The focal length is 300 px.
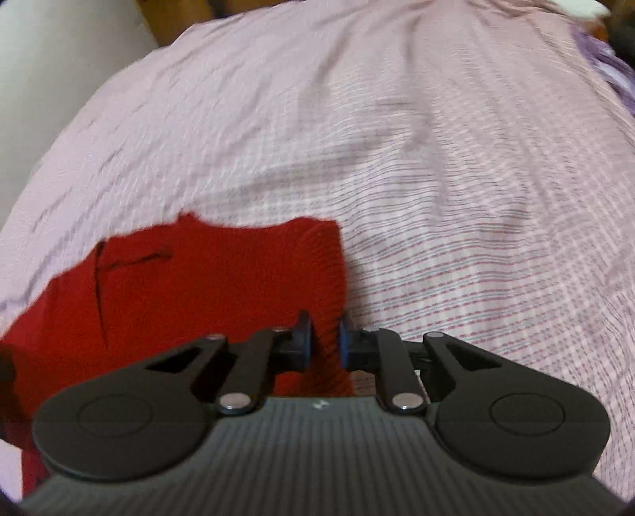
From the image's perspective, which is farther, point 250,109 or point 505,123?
point 250,109

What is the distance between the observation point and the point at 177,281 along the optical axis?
199mm

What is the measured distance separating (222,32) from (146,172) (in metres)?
0.665

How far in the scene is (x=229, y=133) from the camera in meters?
0.316

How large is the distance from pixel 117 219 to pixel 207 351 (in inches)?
12.54

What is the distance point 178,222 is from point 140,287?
74 mm

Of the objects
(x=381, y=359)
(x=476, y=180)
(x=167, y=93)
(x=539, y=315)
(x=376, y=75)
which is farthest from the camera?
(x=167, y=93)

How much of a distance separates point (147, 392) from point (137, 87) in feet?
2.849

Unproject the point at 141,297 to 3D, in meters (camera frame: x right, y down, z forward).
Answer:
(-0.145, 0.033, 0.199)

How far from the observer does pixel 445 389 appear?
6.8 cm

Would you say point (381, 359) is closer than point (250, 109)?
Yes

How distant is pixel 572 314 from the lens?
14.5 centimetres

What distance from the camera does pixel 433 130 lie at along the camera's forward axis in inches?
9.86

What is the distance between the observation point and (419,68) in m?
0.321

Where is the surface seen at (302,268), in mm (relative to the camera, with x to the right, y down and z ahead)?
(-13, 7, 171)

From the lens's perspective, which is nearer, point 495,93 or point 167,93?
point 495,93

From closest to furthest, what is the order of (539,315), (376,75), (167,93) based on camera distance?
(539,315) → (376,75) → (167,93)

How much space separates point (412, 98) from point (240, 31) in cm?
65.6

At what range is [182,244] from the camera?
23.3cm

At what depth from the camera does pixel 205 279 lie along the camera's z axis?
0.193 meters

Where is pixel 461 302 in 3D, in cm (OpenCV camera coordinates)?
(8.3, 2.8, 16.4)

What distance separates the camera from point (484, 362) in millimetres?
74

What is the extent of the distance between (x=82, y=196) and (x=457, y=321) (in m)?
0.545
